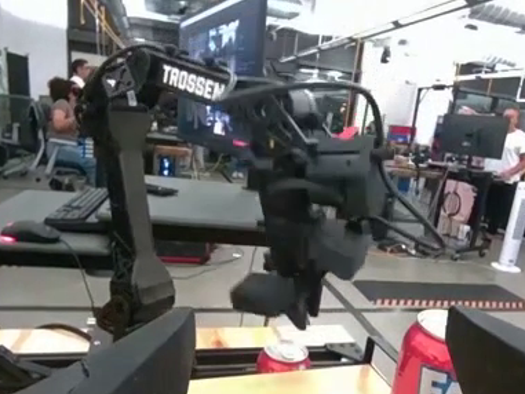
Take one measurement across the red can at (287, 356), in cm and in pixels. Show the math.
True size: about 5.5 cm
Opposite edges: (258, 359), (308, 354)
Size in the image = sqrt((308 - 258)^2 + (359 - 354)^2) = 50 px
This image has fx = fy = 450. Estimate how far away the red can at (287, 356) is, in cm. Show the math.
Depth = focal length * true size / size in the image = 450 * 5.5 / 50 = 49.5 cm
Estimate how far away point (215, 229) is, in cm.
104.1
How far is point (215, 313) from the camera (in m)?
2.726
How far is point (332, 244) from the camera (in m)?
0.459
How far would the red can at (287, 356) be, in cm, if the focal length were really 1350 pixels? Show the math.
Depth = focal length * true size / size in the image = 1350 * 5.5 / 50 = 148.5 cm
